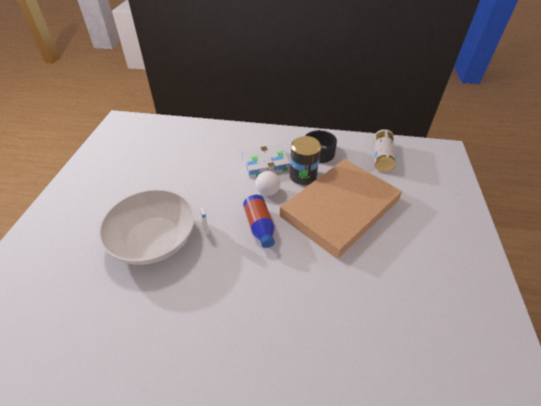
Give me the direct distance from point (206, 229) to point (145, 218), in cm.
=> ~16 centimeters
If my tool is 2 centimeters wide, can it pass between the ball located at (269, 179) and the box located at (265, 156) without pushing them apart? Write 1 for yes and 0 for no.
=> 1
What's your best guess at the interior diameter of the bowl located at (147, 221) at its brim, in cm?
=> ~20 centimeters
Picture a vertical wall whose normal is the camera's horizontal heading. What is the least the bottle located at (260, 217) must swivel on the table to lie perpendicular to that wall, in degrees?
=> ~17°
